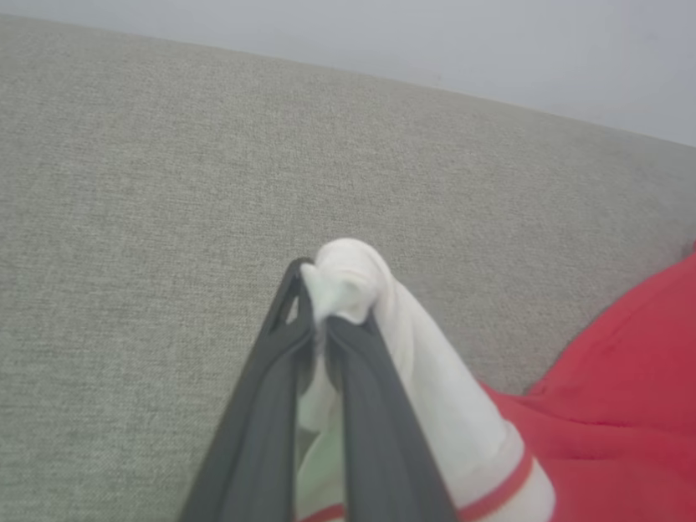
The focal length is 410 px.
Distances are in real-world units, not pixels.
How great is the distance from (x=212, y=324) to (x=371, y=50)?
0.467 m

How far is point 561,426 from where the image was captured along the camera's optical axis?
0.172 m

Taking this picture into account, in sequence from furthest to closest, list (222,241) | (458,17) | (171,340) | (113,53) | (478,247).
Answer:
(458,17)
(113,53)
(478,247)
(222,241)
(171,340)

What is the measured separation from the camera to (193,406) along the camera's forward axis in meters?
0.148

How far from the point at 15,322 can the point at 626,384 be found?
263 millimetres

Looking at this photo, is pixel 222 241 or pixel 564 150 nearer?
pixel 222 241

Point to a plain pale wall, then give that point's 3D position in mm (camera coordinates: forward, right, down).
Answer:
(386,10), at (482, 47, -306)

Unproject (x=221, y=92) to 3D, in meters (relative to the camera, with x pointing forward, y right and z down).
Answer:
(0.286, -0.091, -0.122)

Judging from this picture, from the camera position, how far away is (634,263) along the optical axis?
0.881 feet

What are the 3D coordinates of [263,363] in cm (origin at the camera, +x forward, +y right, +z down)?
(7.3, -1.5, 1.8)

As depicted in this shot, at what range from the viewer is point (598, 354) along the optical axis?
20.7 centimetres

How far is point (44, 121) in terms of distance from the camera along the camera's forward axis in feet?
0.728

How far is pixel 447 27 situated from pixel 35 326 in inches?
21.21

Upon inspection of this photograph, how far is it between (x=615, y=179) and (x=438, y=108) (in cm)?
15.9

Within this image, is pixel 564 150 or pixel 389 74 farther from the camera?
pixel 389 74

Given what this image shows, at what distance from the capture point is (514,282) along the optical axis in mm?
229

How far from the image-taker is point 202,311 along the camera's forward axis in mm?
172

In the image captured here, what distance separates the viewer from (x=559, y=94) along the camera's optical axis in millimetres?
599
